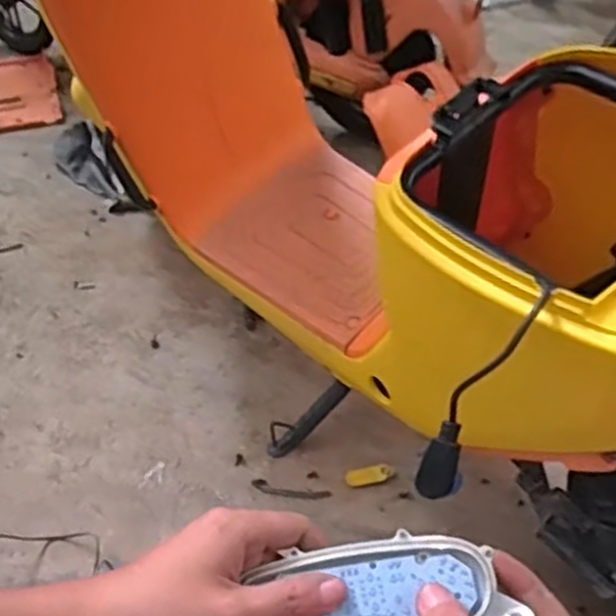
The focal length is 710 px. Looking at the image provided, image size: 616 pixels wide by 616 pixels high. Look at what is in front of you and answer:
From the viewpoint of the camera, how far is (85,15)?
0.951 metres

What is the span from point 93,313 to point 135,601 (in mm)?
1053

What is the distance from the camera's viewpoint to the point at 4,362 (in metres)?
1.152

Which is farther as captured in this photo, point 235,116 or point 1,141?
point 1,141

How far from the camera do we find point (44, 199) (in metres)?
1.518

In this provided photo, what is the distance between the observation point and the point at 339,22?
1633mm

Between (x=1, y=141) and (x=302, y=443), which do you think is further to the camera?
(x=1, y=141)

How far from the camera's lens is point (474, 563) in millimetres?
341

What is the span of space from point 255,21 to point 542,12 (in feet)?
5.630

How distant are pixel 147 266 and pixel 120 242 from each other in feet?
0.315

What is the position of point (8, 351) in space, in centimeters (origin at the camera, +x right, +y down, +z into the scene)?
(-51.7, 7.0, 116.9)

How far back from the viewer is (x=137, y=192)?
1.096m

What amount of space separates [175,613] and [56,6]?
2.760 ft

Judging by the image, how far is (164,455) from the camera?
1060 millimetres

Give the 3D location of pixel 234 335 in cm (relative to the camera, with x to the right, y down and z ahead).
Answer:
(-13.7, 5.3, 129.0)

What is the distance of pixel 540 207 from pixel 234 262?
1.319ft

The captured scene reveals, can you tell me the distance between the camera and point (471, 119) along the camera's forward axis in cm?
72.4

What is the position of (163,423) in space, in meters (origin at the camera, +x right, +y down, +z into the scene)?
(-0.235, 0.185, 1.112)

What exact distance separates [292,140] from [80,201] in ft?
1.919

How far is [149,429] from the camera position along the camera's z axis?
1096 millimetres
